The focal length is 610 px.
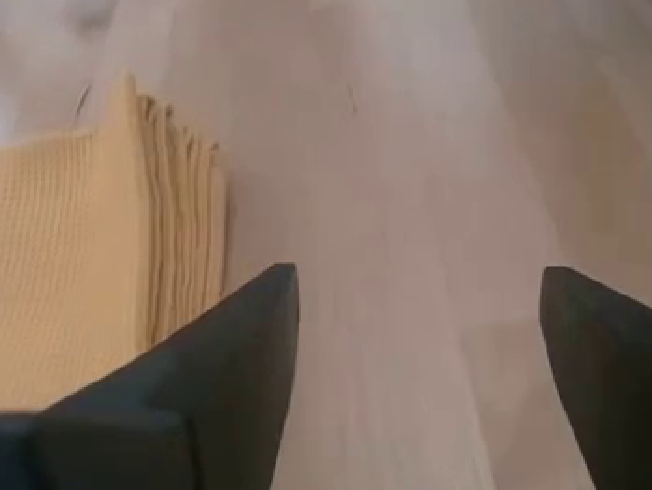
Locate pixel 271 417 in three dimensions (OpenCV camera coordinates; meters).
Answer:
(-0.008, 0.027, 0.095)

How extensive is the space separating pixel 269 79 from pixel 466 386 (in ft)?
0.698

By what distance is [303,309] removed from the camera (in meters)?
0.245

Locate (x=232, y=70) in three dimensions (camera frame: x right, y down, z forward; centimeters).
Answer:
(-5.5, -10.4, 35.7)

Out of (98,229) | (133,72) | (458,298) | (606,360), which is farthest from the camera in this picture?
(133,72)

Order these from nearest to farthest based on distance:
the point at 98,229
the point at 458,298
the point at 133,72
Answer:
the point at 458,298, the point at 98,229, the point at 133,72

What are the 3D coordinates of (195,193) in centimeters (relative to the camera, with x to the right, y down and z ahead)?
(-5.7, -2.3, 27.1)

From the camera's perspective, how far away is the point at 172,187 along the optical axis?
262 millimetres

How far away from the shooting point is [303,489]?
20.3 cm

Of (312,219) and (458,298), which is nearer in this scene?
(458,298)

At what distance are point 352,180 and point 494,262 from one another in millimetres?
80

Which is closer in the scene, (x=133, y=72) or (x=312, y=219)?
(x=312, y=219)

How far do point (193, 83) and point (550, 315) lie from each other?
305 mm

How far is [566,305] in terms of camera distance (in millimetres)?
89

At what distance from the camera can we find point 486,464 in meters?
0.193

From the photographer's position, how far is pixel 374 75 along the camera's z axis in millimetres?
323

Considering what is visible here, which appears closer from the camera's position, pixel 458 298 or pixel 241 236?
pixel 458 298

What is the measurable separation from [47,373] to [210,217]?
8.8 centimetres

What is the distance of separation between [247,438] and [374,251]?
6.85 inches

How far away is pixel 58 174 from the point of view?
0.967 ft

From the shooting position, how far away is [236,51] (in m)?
0.369

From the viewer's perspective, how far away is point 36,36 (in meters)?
0.439

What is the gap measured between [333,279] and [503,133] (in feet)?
0.351
